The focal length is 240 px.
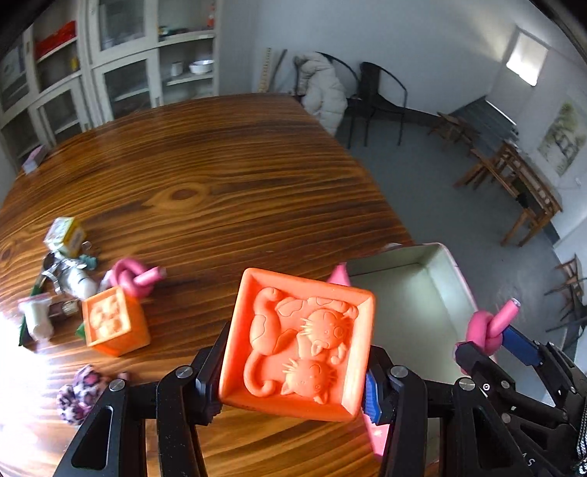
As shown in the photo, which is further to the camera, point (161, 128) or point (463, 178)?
point (463, 178)

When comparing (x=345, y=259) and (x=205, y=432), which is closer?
(x=205, y=432)

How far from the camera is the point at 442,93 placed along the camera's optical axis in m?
1.965

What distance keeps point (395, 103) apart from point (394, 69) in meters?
0.366

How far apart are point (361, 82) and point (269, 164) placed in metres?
1.890

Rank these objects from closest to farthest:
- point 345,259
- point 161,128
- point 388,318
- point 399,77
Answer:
point 388,318, point 345,259, point 161,128, point 399,77

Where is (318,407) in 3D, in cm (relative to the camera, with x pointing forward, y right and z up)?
(7.3, 1.0, -6.4)

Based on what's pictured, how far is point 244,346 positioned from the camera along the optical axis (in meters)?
0.081

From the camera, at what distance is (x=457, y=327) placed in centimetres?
25.5

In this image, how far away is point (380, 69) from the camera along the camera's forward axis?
159.3cm

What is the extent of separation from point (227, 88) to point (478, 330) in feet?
6.742

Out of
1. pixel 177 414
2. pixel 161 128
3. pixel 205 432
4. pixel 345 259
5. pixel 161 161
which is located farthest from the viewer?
pixel 161 128

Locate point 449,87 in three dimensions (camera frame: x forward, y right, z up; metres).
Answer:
(1.894, 1.787, 1.813)

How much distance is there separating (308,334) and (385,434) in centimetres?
17.7

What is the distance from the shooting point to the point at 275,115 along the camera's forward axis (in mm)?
532

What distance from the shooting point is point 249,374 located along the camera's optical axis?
76 mm

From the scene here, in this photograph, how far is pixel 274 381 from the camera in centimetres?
7.8

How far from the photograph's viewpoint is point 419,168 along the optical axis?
183.8 centimetres

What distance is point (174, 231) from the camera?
11.74 inches

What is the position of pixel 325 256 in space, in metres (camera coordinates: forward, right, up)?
(0.313, 0.042, -0.023)

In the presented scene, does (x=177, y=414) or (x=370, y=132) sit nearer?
(x=177, y=414)

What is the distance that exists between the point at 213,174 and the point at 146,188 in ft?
0.387

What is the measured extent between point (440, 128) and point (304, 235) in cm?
314.6
